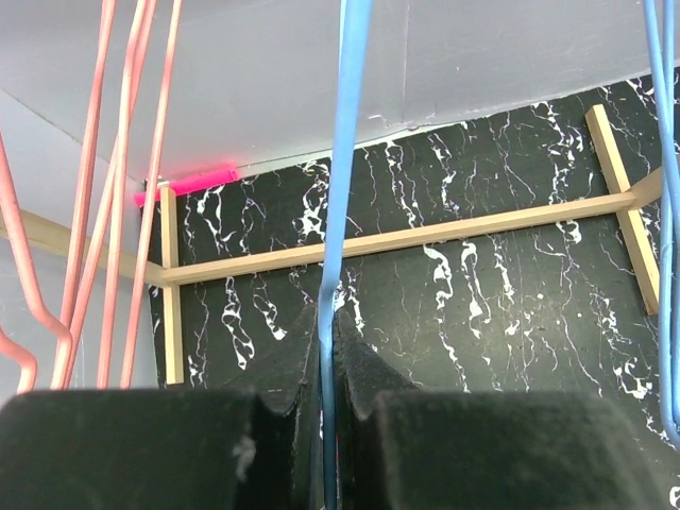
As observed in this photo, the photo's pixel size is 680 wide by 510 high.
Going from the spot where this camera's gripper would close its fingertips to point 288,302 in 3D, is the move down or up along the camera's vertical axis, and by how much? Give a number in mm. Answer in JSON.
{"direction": "down", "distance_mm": 40}

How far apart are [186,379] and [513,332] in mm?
420

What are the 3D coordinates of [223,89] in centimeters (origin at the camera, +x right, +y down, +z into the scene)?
(-12.3, -19.0, 47.0)

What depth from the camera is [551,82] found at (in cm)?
54.3

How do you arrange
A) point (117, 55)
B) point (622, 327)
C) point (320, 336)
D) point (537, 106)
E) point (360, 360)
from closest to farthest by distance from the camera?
1. point (360, 360)
2. point (320, 336)
3. point (117, 55)
4. point (622, 327)
5. point (537, 106)

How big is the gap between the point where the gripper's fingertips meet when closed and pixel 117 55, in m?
0.389

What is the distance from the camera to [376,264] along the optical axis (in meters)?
0.547

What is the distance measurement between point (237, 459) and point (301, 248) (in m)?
0.487

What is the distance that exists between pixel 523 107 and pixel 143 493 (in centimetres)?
64.8

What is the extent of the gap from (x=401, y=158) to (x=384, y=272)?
0.162m

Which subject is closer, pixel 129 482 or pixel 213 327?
pixel 129 482

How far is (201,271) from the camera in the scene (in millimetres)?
528

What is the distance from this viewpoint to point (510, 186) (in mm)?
547

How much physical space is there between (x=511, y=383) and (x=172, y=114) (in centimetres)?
51.5

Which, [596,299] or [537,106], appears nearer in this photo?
[596,299]

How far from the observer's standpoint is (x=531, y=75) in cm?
52.7

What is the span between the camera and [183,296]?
1.873ft

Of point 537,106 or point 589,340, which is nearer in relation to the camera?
point 589,340

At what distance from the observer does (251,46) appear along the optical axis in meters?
0.419

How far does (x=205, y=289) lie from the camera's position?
57.0 cm

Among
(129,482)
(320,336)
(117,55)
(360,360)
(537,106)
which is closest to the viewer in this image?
(129,482)

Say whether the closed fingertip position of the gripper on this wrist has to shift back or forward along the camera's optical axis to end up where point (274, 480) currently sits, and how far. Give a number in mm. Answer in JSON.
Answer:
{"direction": "back", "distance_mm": 97}

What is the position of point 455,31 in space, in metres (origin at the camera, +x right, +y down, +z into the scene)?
(0.132, -0.243, 0.443)

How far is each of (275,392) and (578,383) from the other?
522mm

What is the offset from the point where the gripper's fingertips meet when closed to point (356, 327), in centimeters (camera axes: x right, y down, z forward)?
(3.2, 7.0, 38.2)

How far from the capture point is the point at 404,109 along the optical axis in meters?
0.558

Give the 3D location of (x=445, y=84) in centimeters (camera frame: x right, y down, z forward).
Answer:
(14.2, -21.7, 52.0)
